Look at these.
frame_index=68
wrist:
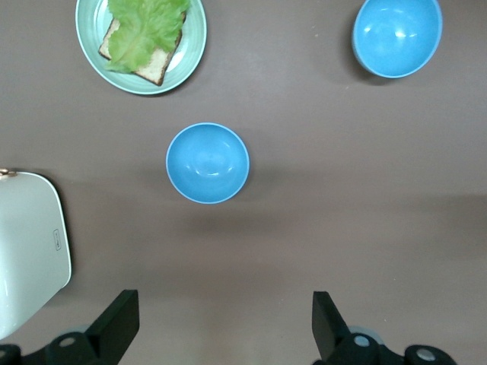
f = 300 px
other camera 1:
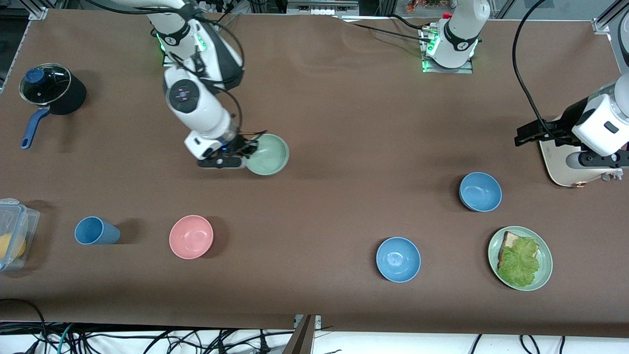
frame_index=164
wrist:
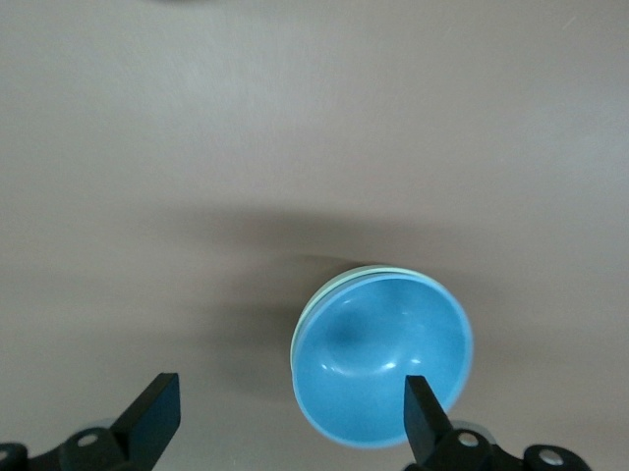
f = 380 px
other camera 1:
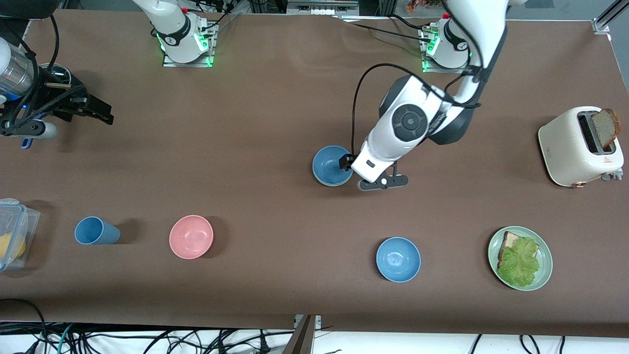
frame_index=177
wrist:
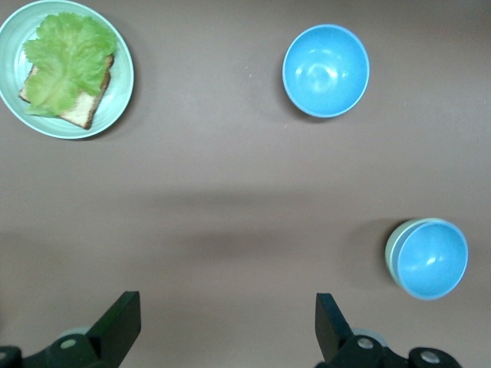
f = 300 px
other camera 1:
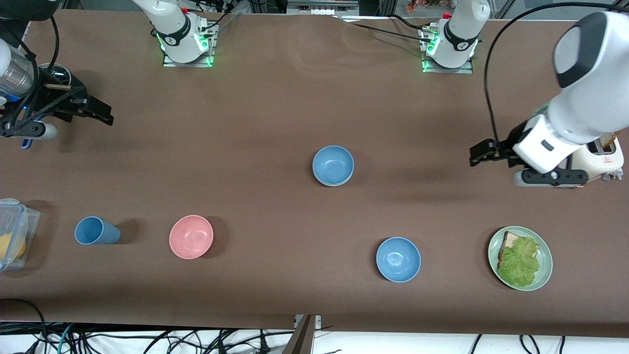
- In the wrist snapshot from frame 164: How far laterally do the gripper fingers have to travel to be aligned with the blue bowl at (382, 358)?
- 6.8 centimetres right
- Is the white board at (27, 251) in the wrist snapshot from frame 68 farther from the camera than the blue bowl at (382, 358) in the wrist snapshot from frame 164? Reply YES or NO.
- YES
